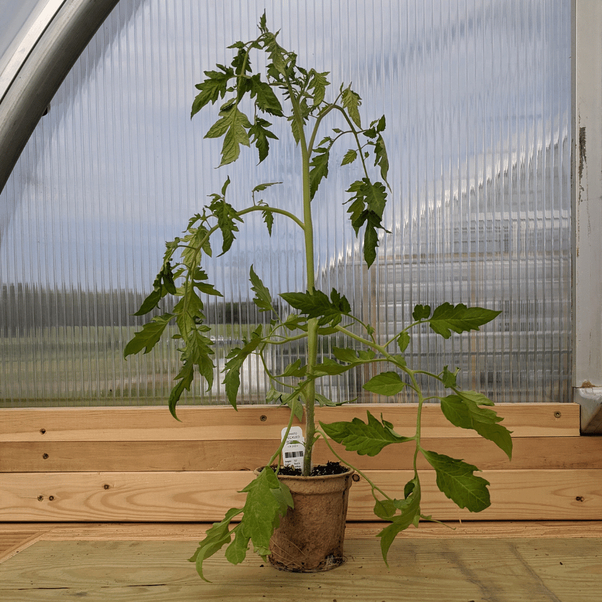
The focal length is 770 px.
does the spot at 264,94 exceed 60 centimeters in distance from the camera Yep
Who is nearer to the camera, the serrated leaf at pixel 363,435 or the white plant tag at pixel 294,447? The serrated leaf
Compute the norm of the vector from the main plant stem at pixel 311,288 to the spot at 184,22. About 46.2 centimeters
From the camera's viewpoint, is the biodegradable fiber pot at pixel 313,523 closer in than the spot at 184,22? Yep
The spot at 116,339 and the main plant stem at pixel 311,288: which one is nearer to the camera? The main plant stem at pixel 311,288
is the pot rim at pixel 314,476 closer than 48 centimeters to the camera Nope
distance the white plant tag at pixel 294,447 and the biodegradable fiber pot at pixel 313,523 About 9.0 centimeters
Quick check: how far is the pot rim at pixel 314,476 from the serrated leaf at pixel 363,435? About 10.5 centimeters
